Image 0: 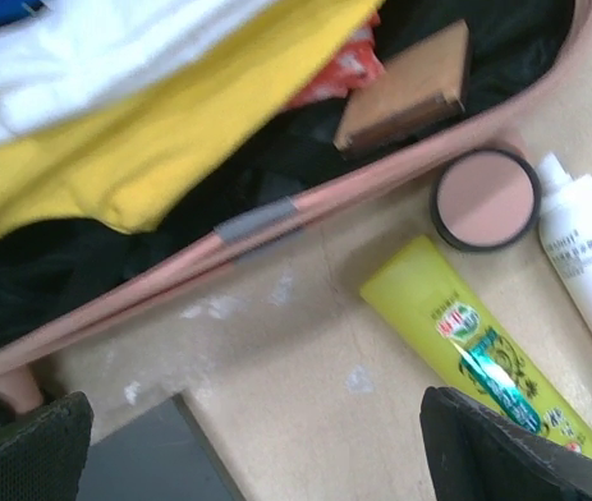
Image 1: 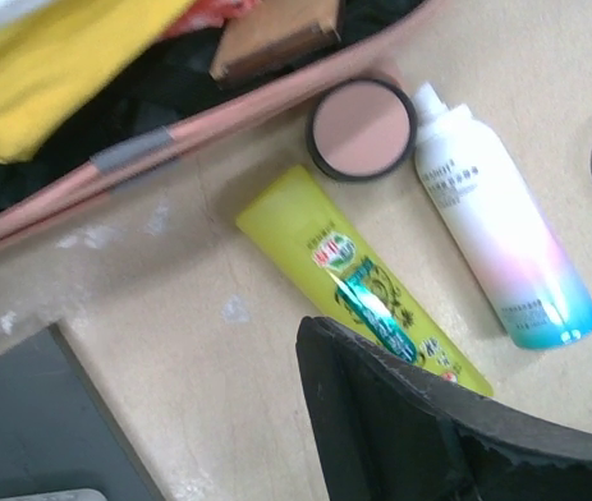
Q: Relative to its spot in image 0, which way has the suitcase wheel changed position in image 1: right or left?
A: left
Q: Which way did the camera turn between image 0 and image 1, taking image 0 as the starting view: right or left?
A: right
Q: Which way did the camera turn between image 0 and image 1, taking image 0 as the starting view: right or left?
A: right
